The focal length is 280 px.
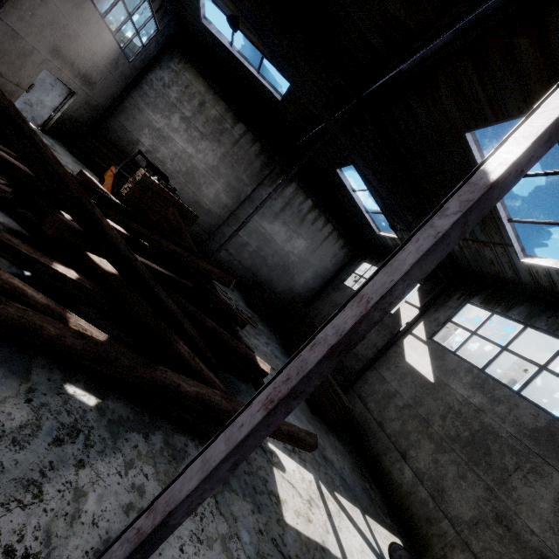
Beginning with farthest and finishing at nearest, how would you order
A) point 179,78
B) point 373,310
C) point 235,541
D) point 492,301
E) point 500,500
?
point 179,78 > point 492,301 > point 500,500 > point 235,541 > point 373,310

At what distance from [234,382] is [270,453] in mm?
1877

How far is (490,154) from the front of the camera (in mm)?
1827

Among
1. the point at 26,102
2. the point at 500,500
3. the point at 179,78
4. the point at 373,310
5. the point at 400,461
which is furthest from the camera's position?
the point at 179,78

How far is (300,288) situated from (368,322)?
1757 cm

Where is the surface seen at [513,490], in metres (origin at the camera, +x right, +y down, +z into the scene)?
(5.46, 4.93, 6.53)

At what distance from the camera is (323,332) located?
1875mm

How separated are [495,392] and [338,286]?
1091 cm

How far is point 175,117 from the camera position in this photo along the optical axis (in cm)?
1507

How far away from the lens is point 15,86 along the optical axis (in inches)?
357

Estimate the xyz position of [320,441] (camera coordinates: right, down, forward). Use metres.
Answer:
(1.21, 4.71, 8.12)

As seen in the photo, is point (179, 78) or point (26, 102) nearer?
point (26, 102)

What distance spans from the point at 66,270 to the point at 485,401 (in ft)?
34.9

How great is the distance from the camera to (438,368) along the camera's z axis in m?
9.78

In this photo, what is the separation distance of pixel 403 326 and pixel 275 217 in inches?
390

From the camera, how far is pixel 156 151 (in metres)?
15.3

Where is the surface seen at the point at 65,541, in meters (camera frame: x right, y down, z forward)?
(-1.78, 2.18, 2.33)

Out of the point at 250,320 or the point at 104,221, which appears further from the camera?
the point at 250,320

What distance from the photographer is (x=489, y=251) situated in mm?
9430

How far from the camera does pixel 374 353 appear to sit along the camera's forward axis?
12359mm

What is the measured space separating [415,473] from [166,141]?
59.4 feet

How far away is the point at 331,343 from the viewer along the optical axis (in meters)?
1.73

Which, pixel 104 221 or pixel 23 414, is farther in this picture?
pixel 104 221
